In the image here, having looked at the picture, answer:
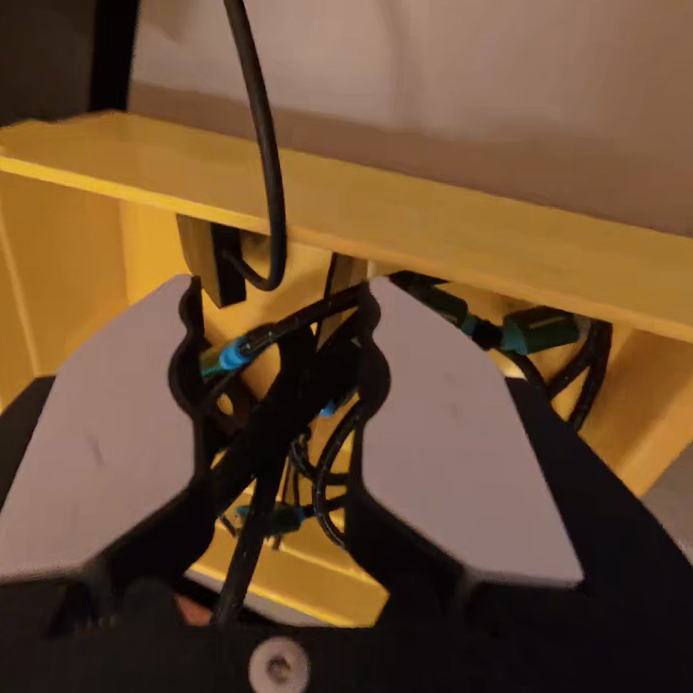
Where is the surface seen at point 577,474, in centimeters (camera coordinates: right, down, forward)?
(3.3, 1.8, 8.0)

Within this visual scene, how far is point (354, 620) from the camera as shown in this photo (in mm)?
266

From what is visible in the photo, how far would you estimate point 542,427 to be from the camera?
0.287 ft

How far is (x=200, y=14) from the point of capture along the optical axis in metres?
0.200

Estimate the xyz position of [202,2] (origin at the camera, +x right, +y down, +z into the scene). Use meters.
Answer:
(-0.061, -0.143, 0.197)

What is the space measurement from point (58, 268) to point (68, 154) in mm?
91

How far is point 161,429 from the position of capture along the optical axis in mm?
78

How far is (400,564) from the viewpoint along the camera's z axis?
0.238 feet

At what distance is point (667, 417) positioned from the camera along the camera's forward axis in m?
0.214

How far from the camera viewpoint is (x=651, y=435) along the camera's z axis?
221 millimetres

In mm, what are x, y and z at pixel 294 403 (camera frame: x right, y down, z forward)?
(-18, 17, 155)

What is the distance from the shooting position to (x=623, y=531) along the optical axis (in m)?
0.073

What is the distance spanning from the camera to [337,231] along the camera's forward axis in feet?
0.463
